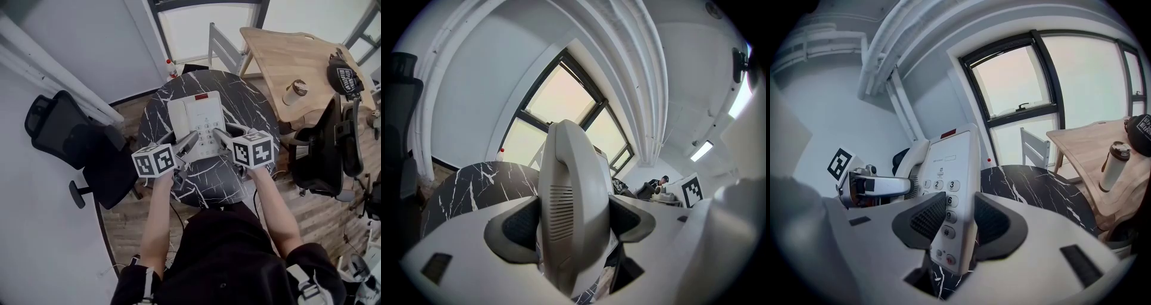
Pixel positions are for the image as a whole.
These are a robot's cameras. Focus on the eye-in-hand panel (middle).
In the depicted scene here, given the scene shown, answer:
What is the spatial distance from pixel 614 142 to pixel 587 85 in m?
1.40

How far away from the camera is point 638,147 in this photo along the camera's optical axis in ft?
7.02

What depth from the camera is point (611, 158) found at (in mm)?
2306

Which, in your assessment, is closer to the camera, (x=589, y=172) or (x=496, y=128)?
(x=589, y=172)

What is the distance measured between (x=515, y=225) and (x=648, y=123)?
1.78 m

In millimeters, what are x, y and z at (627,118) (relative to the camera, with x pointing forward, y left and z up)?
(1283, -886, 551)

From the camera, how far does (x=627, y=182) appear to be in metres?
3.02

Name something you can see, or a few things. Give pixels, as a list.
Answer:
- handset [572,197]

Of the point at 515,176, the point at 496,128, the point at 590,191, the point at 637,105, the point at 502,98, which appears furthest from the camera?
the point at 637,105

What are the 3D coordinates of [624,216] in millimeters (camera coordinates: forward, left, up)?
(67, -49, -61)

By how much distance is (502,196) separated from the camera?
0.30 meters

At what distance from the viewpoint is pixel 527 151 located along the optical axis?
1.19 meters

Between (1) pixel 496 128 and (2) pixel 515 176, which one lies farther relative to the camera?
(1) pixel 496 128

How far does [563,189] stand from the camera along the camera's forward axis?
98 millimetres

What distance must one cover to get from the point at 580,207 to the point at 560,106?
121.9cm

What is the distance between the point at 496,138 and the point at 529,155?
0.61 meters

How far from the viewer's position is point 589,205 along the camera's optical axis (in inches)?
2.84

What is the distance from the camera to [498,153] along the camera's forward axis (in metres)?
0.59
